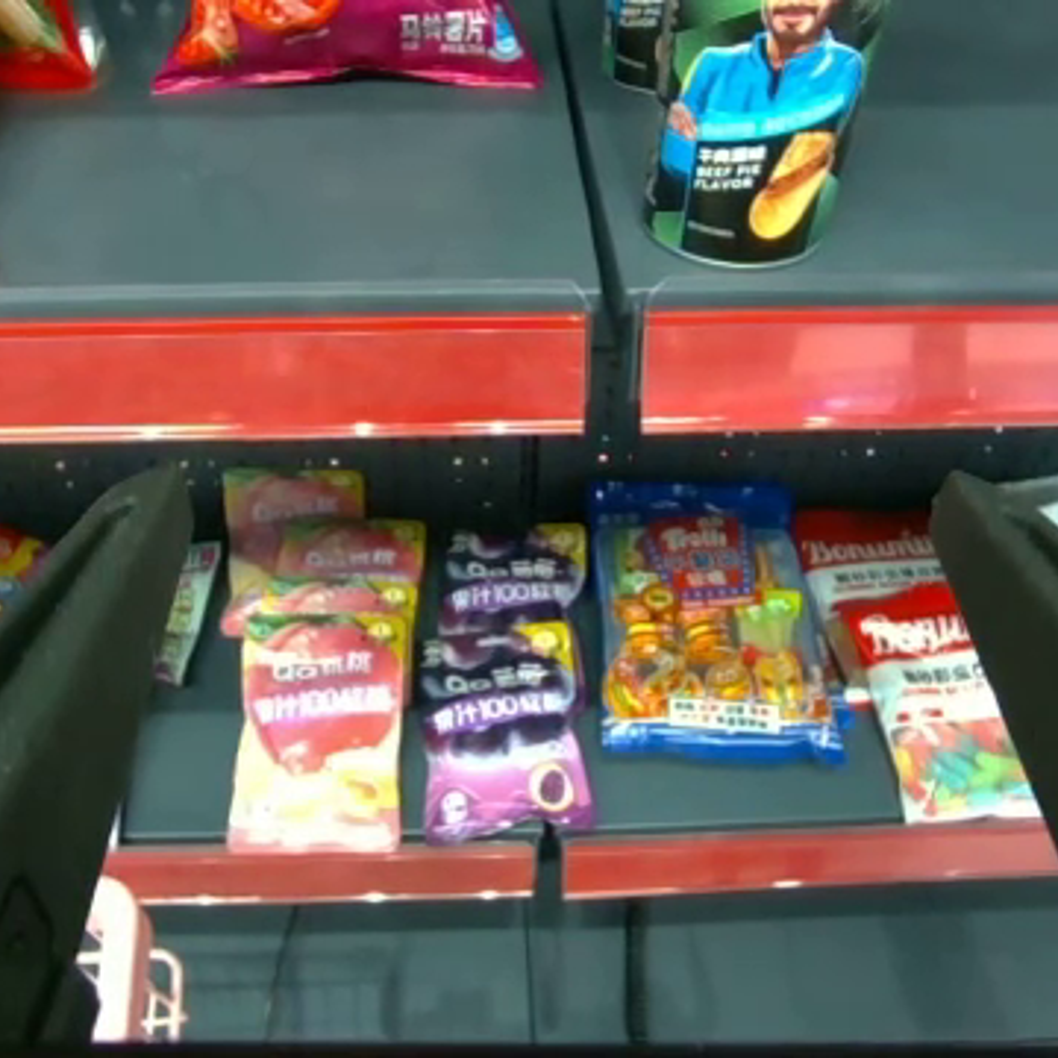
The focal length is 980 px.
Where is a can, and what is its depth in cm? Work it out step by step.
Pixel: (768, 72)
Edge pixels: (669, 118), (847, 137)
Apparent size = √((847 - 669)² + (137 - 118)²) = 179 px
Actual size ≈ 5.6 cm
Distance from the camera = focal length × actual size / apparent size = 980 × 5.6 / 179 = 30.7 cm
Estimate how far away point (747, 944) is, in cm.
93.2
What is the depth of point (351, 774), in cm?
64.4
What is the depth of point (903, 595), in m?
0.712
